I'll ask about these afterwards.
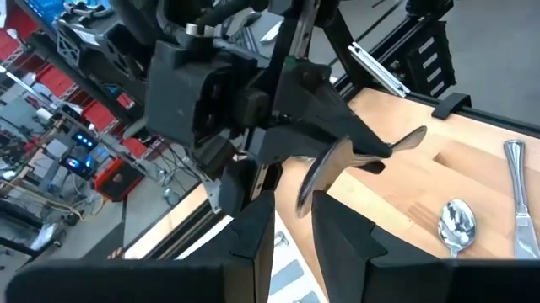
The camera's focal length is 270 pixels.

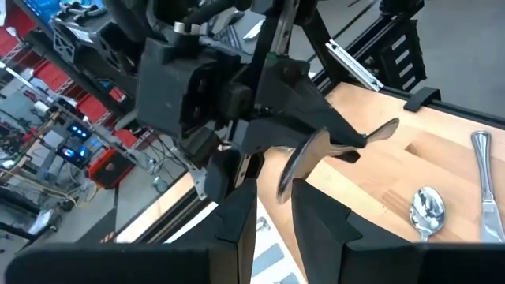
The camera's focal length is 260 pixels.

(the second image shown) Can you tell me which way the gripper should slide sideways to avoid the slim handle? left
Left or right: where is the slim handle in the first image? right
